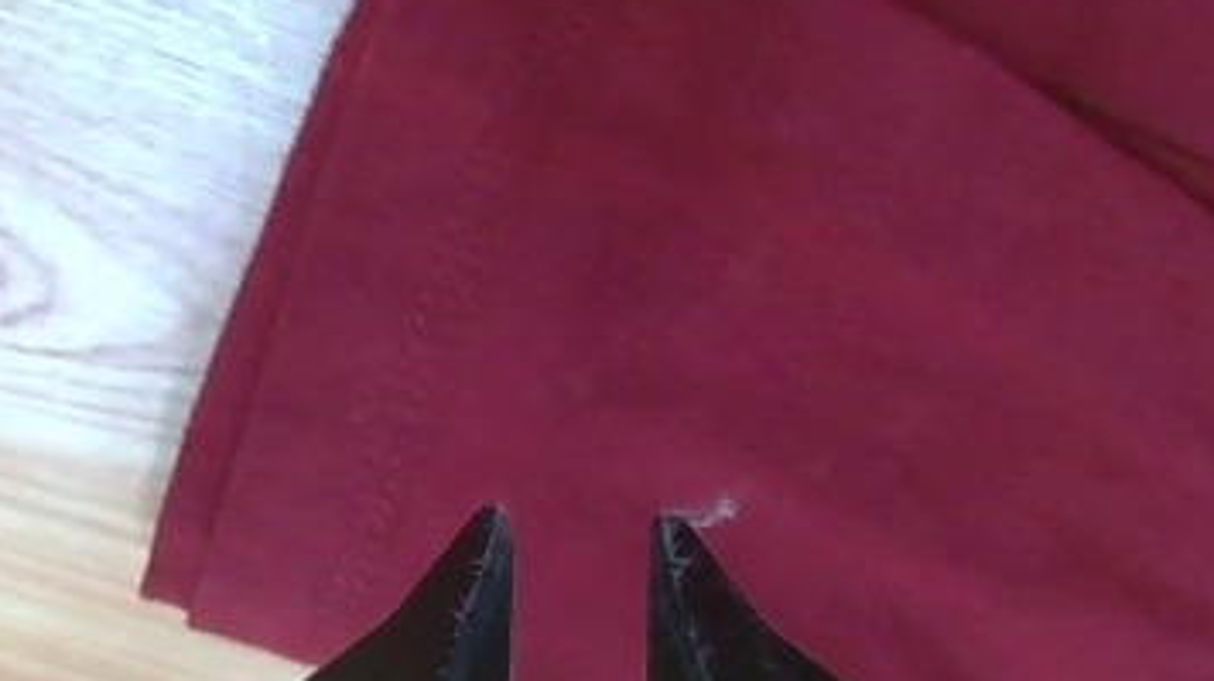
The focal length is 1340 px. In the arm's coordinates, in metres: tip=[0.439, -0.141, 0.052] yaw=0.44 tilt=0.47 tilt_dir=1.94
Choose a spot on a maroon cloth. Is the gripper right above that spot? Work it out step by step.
Maroon cloth: pixel (986, 104)
Spot straight below the gripper: (570, 420)
Gap right in the image ~ 0.051 m
Gap up in the image ~ 0.043 m
Image right, in the arm's axes = (cos(yaw), sin(yaw)) = (cos(0.44), sin(0.44)) = (0.905, 0.426)
Image up, in the arm's axes = (-sin(yaw), cos(yaw)) = (-0.426, 0.905)
Move = gap right * image right + gap up * image up = 0.051 * (0.905, 0.426) + 0.043 * (-0.426, 0.905) = (0.028, 0.061) m
New position = tip + move = (0.439, -0.141) + (0.028, 0.061) = (0.467, -0.080) m
Length of the move = sqrt(0.028**2 + 0.061**2) = 0.067 m
Lined up (within 0.02 m)? 0.067 >= 0.02, so no
